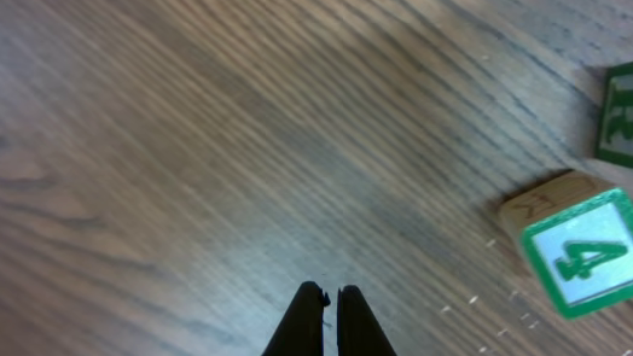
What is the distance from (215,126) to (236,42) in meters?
0.034

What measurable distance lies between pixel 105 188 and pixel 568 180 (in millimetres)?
185

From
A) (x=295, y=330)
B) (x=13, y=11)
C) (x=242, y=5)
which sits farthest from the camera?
(x=13, y=11)

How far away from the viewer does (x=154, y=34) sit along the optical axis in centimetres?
16.3

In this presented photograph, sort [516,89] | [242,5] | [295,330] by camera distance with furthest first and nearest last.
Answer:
[242,5]
[516,89]
[295,330]

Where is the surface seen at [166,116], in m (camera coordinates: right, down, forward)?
(-0.063, -0.026, 0.167)

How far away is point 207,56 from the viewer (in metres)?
0.158

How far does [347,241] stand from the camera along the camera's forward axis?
15.3 centimetres

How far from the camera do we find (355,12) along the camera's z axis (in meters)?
0.139

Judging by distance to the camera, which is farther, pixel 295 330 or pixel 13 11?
pixel 13 11

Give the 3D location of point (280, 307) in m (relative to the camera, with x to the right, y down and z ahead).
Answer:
(-0.014, 0.053, 0.166)

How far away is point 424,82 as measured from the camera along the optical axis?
0.448 feet

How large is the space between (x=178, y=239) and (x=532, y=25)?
161 mm

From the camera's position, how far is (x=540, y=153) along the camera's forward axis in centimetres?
13.0

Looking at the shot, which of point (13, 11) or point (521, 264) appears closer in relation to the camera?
point (521, 264)

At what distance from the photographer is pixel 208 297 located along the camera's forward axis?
174 millimetres

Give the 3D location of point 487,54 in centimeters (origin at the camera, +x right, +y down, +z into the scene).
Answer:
(5.9, -4.2, 13.0)

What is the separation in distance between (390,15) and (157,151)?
11.1cm

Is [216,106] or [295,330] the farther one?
[216,106]

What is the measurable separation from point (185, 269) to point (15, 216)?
93 mm

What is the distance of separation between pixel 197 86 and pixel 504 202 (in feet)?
0.415

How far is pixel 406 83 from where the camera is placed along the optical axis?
13.8 cm

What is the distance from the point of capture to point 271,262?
16.4 centimetres
